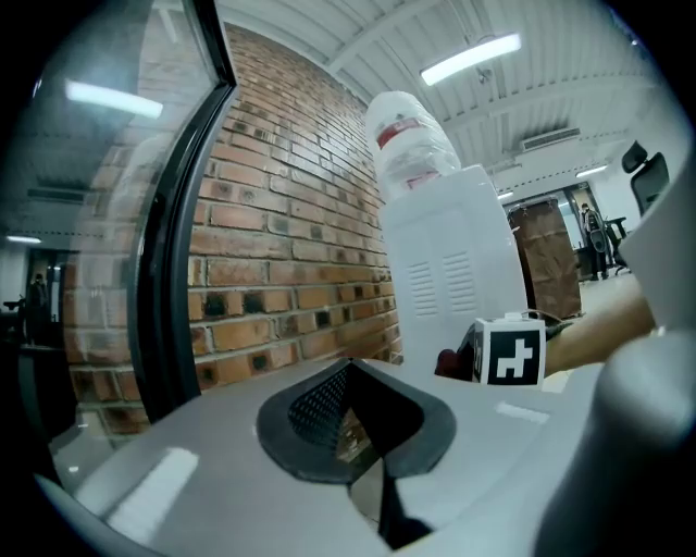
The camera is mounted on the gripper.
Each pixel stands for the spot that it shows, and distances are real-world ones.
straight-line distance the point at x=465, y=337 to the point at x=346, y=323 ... 30.7 centimeters
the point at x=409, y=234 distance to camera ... 36.1 centimeters
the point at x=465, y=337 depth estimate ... 24.4 centimeters
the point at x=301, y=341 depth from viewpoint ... 35.6 centimeters
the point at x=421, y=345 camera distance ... 34.0 centimeters
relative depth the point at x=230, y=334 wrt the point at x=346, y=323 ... -21.1 centimeters
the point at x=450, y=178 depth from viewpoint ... 28.5 centimeters
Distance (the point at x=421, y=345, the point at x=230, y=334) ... 39.5 centimeters
